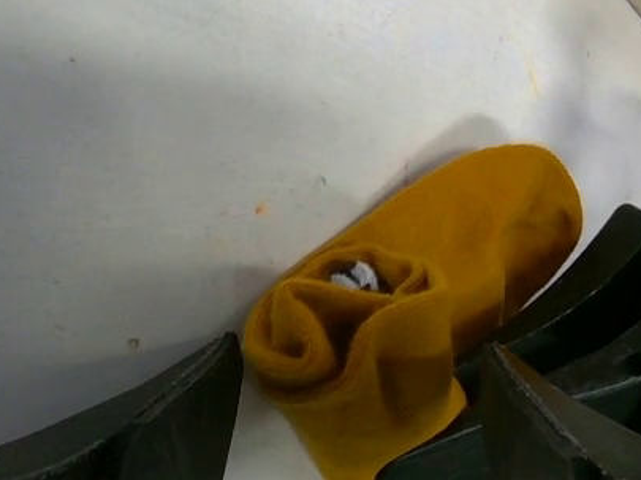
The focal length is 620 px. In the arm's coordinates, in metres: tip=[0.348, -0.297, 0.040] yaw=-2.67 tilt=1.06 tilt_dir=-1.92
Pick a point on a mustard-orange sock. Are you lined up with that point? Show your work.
Mustard-orange sock: at (409, 295)
Spot straight below the gripper: (357, 354)
Gap right in the image ≈ 0.009 m
Gap up in the image ≈ 0.015 m
Image right, in the arm's axes = (cos(yaw), sin(yaw)) = (cos(-2.67), sin(-2.67)) = (-0.891, -0.454)
Image up, in the arm's axes = (-sin(yaw), cos(yaw)) = (0.454, -0.891)
Move = gap right * image right + gap up * image up = 0.009 * (-0.891, -0.454) + 0.015 * (0.454, -0.891) = (-0.001, -0.017) m
New position = tip + move = (0.348, -0.297) + (-0.001, -0.017) = (0.347, -0.314) m
Distance to move = sqrt((-0.001)^2 + (-0.017)^2) = 0.017 m
Lined up (within 0.02 m)? 0.017 < 0.02, so yes
